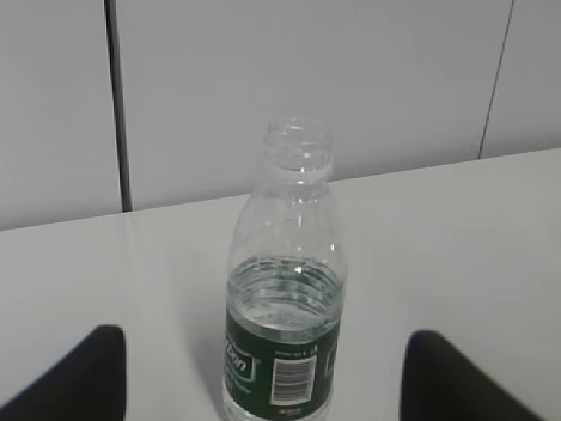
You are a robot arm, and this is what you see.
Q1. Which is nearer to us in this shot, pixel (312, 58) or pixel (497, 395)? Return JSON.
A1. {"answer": "pixel (497, 395)"}

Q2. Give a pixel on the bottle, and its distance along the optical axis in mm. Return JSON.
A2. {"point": [284, 291], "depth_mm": 272}

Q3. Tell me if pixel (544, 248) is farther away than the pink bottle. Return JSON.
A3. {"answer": null}

